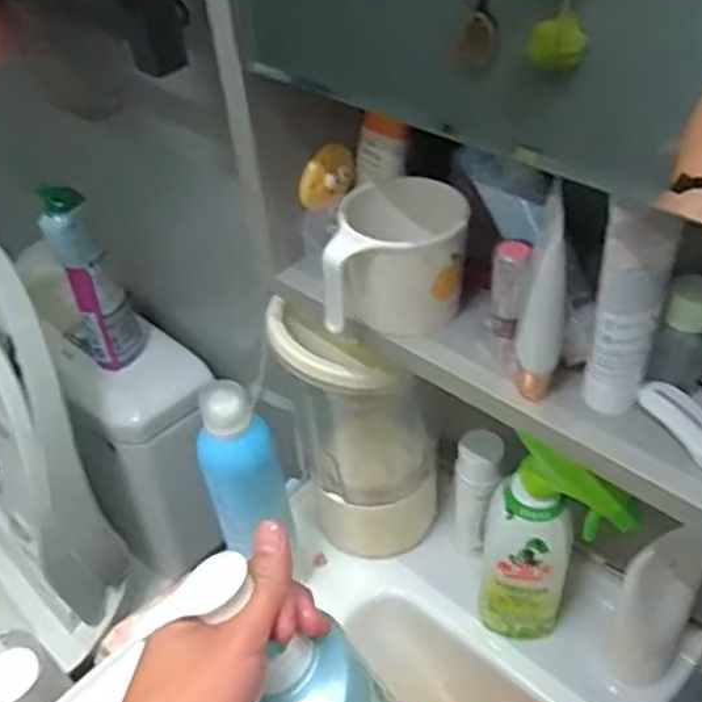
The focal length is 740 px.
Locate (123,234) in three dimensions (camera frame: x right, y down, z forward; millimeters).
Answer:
(-277, -142, 914)

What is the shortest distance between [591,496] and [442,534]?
0.246 m

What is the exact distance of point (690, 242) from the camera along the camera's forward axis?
0.367 metres

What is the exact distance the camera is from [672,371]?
401 mm

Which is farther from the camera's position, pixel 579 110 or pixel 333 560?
pixel 579 110

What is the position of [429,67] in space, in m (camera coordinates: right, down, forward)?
(0.238, -0.852, 2.223)

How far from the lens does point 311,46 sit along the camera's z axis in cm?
220.1

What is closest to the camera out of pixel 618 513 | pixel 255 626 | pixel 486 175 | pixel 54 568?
pixel 255 626

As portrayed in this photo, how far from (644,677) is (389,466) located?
10.46 inches

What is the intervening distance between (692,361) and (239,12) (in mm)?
2034

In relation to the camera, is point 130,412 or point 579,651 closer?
point 579,651

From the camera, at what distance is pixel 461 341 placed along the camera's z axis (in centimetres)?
46.3

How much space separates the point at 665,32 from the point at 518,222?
1.495 meters

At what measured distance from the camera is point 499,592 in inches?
23.07

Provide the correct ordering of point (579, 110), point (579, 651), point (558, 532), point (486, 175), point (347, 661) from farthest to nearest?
1. point (579, 110)
2. point (579, 651)
3. point (558, 532)
4. point (486, 175)
5. point (347, 661)

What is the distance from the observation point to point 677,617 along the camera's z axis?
0.541 meters

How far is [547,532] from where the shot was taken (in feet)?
1.751

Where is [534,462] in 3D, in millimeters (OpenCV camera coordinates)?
(129, 79, 516)

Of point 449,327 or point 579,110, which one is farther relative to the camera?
point 579,110

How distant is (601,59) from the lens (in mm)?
1770

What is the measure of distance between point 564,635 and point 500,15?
1.662m

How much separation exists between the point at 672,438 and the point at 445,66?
184.1 cm

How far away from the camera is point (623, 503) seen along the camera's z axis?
47.4 cm
